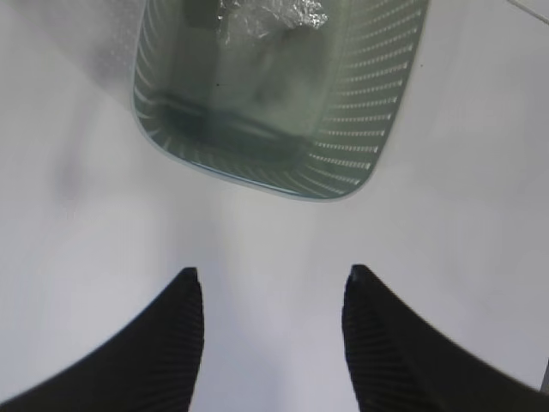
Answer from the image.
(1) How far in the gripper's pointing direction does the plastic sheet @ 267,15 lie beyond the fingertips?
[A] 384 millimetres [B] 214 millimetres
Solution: [B]
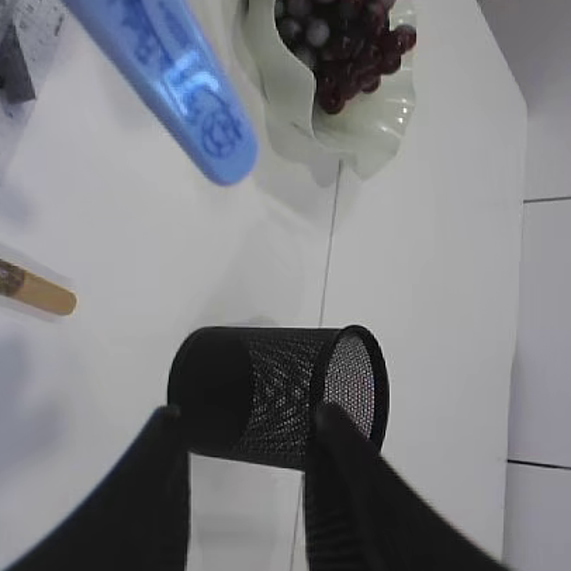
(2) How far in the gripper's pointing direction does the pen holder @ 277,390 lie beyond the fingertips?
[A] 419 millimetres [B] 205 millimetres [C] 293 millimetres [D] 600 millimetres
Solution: [B]
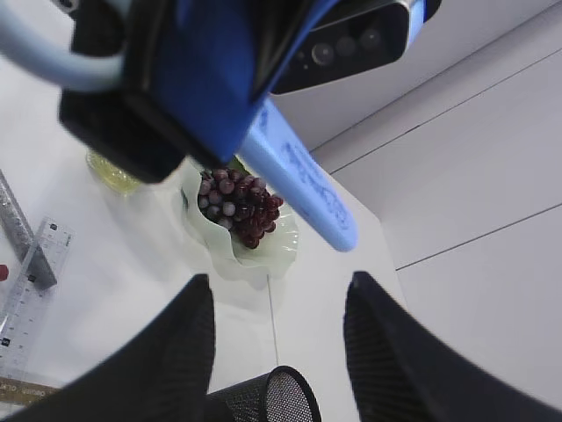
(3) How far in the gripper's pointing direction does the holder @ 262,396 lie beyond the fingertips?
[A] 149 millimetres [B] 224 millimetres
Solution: [A]
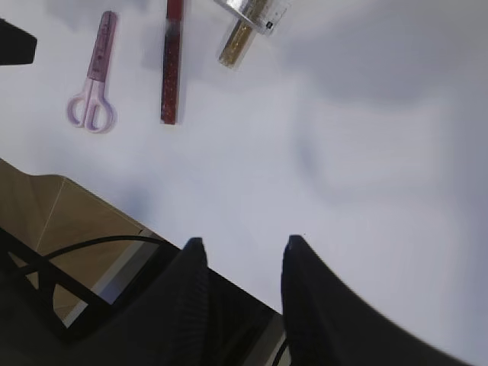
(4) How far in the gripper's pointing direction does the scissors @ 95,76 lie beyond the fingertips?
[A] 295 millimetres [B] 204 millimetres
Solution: [A]
